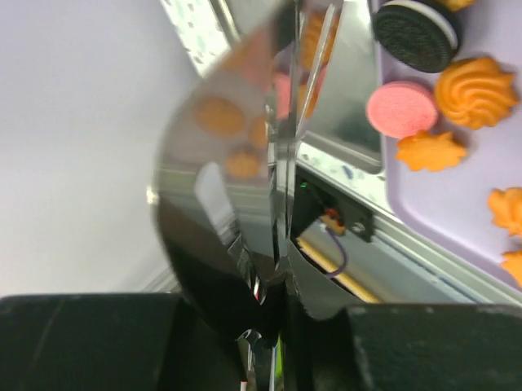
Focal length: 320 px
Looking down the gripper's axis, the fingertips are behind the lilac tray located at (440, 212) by 0.085 m.
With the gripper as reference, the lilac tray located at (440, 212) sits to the right.
